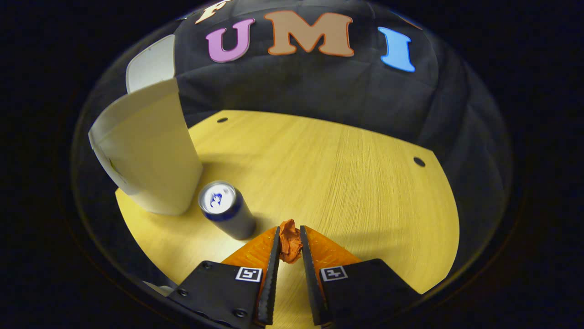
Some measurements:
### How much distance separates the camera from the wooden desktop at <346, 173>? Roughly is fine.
About 14 inches from the camera.

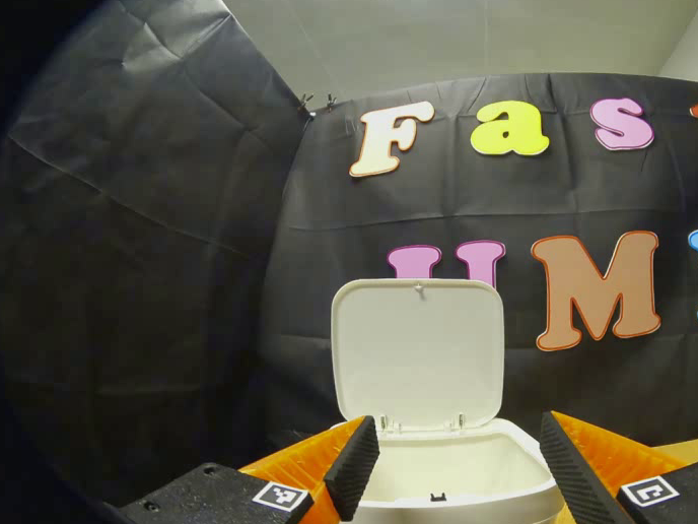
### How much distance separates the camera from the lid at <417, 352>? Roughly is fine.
About 12 inches from the camera.

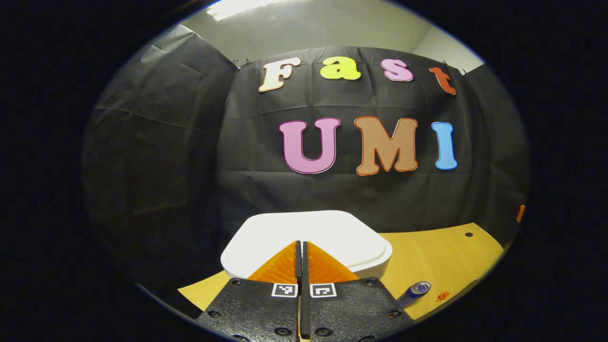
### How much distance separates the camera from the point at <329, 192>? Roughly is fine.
About 28 inches from the camera.

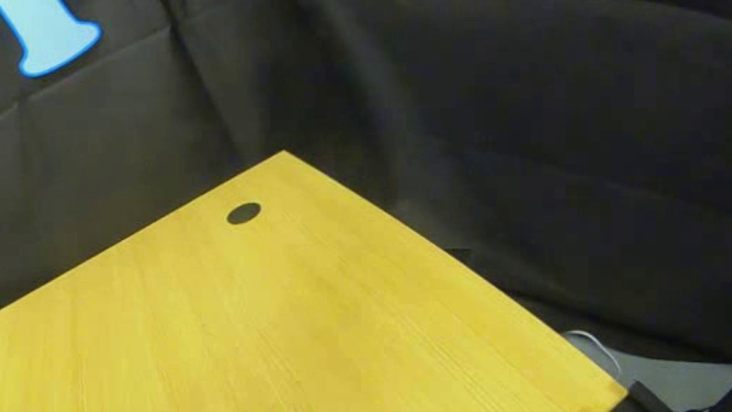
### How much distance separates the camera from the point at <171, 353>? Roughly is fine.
About 19 inches from the camera.

